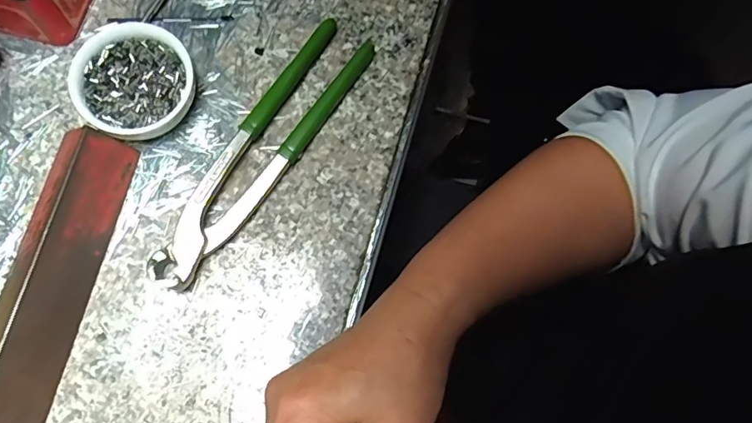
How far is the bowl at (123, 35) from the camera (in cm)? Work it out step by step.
Opposite edges: (66, 80), (195, 80)
Real size ≈ 8.1 cm
Apparent size = 195 - 66 = 129 px
Focal length ≈ 520 px
Depth = focal length * real size / apparent size = 520 * 8.1 / 129 = 32.7 cm
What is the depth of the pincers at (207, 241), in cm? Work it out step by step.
Opposite edges: (366, 41), (175, 290)
Real size ≈ 19.3 cm
Apparent size = sqrt((366 - 175)^2 + (290 - 41)^2) = 314 px
Depth = focal length * real size / apparent size = 520 * 19.3 / 314 = 32.0 cm
